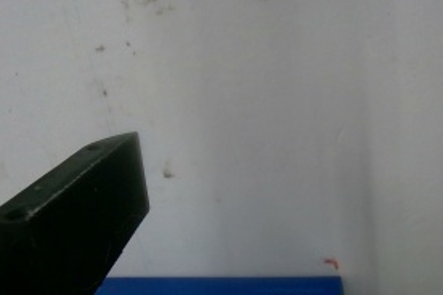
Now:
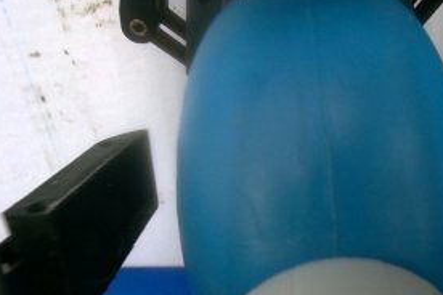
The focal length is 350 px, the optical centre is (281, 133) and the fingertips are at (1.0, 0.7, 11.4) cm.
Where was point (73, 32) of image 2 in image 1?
[135, 23]
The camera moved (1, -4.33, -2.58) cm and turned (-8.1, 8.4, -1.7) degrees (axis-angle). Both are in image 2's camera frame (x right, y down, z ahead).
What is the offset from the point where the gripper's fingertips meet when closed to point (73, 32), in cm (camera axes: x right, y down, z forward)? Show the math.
Same point in image 1: (135, 23)
Lens distortion: small
Without the rotation = (135, 23) rotated by (8.1, -8.4, 1.7) degrees = (63, -52)
Disparity in y = -52 − 32 = -84 px
Pixels from centre = -52 − 133 = -185 px
Depth = (focal length × move down − pixels from centre × move ahead) / disparity = (350 × (-4.33) − (-185) × (-2.58)) / (-84) = (-1515.5 − 477.3) / (-84) = -1992.8 / (-84) = 23.7 cm
Right of the camera ≈ -14.2 cm
Down from the camera ≈ -6.9 cm
Offset = (right, down, depth) − fingertips = (-14.2, -6.9, 23.7) − (1.0, 0.7, 11.4) = (-15.2, -7.6, 12.3) cm
Would closing now pinch that exact spot? no
